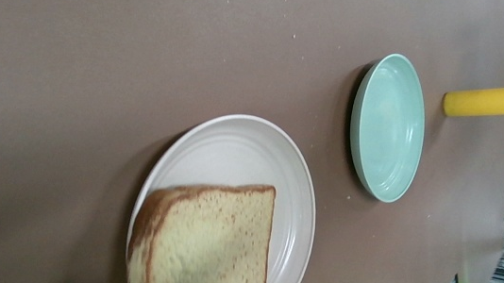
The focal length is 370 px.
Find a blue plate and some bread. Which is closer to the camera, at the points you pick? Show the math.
Blue plate: at (388, 115), depth ≈ 53.0 cm
Bread: at (199, 244), depth ≈ 26.7 cm
Comparison: 26.7 < 53.0
Answer: bread
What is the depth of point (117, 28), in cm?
24.0
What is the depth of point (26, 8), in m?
0.203
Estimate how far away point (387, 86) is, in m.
0.516
